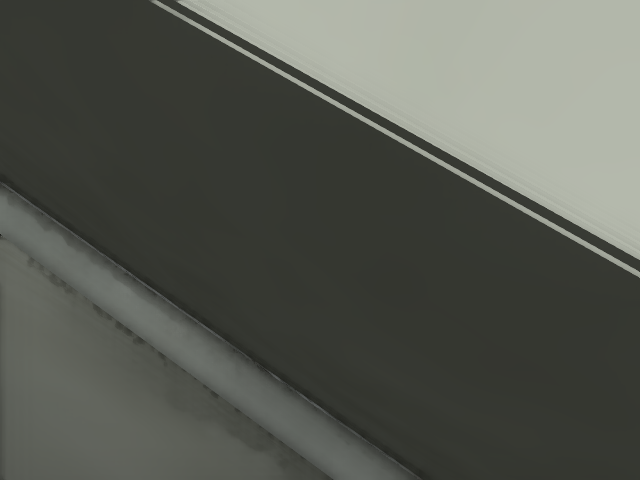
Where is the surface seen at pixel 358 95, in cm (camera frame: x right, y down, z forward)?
(1.4, -5.4, 11.0)

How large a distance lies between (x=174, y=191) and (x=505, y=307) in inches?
10.90

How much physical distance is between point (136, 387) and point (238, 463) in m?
0.12

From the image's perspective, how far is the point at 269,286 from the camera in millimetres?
334

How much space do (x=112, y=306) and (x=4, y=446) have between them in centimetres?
124.5

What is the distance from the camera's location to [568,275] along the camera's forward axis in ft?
0.39

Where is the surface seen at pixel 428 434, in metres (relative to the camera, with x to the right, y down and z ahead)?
(0.167, 0.299, 0.451)

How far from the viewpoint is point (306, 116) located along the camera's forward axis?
13.0cm

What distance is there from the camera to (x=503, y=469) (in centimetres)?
37.3

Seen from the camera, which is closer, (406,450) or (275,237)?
(275,237)

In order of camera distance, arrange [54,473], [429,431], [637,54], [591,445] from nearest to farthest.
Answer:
[637,54] → [54,473] → [591,445] → [429,431]

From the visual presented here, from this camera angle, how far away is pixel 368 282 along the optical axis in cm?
20.8

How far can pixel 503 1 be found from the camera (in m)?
0.07

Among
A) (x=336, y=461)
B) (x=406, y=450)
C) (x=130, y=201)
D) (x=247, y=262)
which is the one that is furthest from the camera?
(x=336, y=461)

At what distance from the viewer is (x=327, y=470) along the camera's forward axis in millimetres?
993

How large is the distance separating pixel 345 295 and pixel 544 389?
5.67 inches

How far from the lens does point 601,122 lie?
3.11 inches

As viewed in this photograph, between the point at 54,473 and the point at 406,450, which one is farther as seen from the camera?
the point at 406,450

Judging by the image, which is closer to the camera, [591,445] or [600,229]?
[600,229]

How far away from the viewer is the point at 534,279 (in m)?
0.13

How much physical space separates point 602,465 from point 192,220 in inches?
16.05

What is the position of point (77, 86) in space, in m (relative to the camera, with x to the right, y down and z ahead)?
(-0.186, -0.118, 0.225)

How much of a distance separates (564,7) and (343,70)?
0.06 metres
